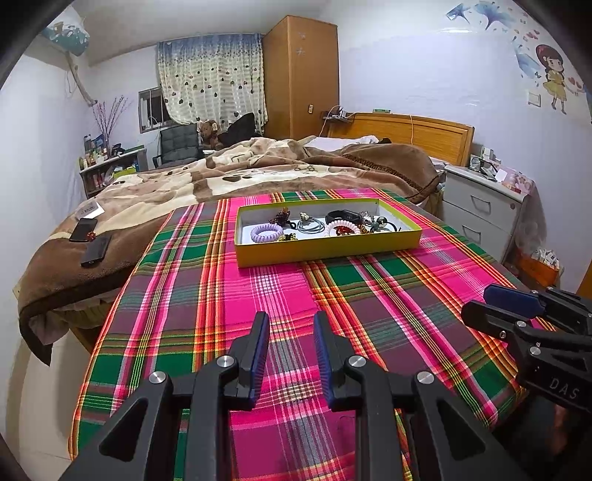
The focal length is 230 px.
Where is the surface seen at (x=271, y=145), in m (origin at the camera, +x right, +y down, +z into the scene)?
(-0.153, -0.770, 1.412)

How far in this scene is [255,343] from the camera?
0.288ft

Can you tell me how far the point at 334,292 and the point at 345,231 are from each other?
13.7cm

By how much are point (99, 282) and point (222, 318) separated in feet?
1.471

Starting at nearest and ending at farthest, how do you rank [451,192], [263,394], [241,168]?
1. [263,394]
2. [451,192]
3. [241,168]

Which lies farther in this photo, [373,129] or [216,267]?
[373,129]

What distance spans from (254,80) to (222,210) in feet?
8.540

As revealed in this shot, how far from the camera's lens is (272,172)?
1.031 metres

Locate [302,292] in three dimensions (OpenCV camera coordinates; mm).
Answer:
(10, 37, 249)

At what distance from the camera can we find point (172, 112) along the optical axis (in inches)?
74.20

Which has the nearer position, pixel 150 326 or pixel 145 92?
pixel 150 326

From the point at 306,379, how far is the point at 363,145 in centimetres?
129.6

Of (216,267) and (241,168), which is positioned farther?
(241,168)

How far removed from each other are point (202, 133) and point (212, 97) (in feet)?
1.622

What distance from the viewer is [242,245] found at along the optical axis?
27.1cm

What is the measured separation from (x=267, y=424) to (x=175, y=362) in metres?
0.097

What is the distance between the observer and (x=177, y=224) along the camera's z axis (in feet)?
1.358

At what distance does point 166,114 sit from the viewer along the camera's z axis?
6.356ft

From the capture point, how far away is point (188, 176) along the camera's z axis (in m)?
0.971

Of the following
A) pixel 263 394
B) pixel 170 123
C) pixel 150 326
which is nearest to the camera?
pixel 263 394

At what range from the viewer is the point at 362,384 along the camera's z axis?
0.066 metres

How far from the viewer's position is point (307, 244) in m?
0.285

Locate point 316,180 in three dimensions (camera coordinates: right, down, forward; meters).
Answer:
(0.093, -0.321, 0.886)
